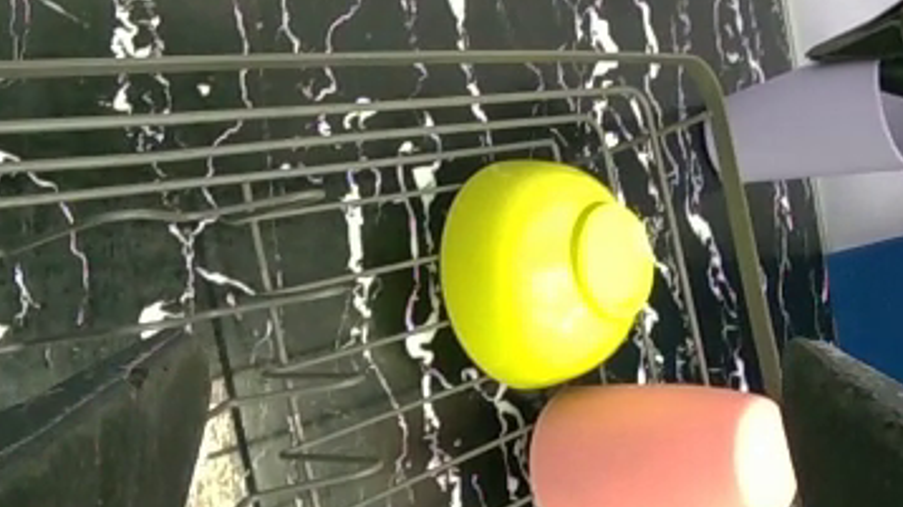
**What gripper opening do I need for the bowl at pixel <543, 256>? Tell me briefly.**
Maybe 9.7 centimeters.

